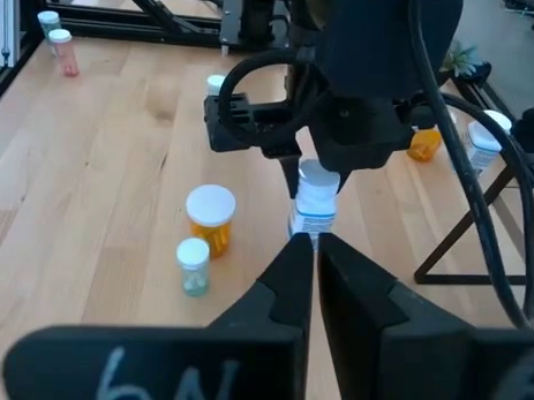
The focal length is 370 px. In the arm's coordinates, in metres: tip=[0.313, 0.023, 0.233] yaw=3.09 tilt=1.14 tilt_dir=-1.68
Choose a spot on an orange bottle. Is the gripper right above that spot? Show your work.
Orange bottle: at (212, 217)
Spot straight below the gripper: below the picture
Error right in the picture ≈ -0.047 m
Error up in the picture ≈ 0.153 m
Picture right, in the arm's axes = (cos(yaw), sin(yaw)) = (cos(3.09), sin(3.09)) = (-0.999, 0.052)
Picture up, in the arm's axes = (-sin(yaw), cos(yaw)) = (-0.052, -0.999)
Move = error right · picture right + error up · picture up = -0.047 · (-0.999, 0.052) + 0.153 · (-0.052, -0.999) = (0.039, -0.155) m
Target = tip + move = (0.313, 0.023) + (0.039, -0.155) = (0.352, -0.132) m
Distance to move = √(0.039² + (-0.155)²) = 0.160 m
Lined up (within 0.02 m)? 0.160 ≥ 0.02, so no
